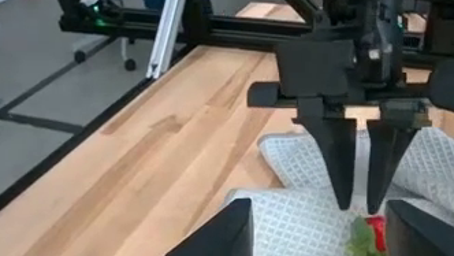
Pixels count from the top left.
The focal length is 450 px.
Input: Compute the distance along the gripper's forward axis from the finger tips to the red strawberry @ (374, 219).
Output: That'd be 20.0 centimetres.
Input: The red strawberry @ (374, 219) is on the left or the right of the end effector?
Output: Pretty sure it's right.
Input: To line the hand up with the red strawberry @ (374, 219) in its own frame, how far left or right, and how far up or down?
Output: It's 5.5 centimetres to the right and 11.9 centimetres down in the gripper's frame.
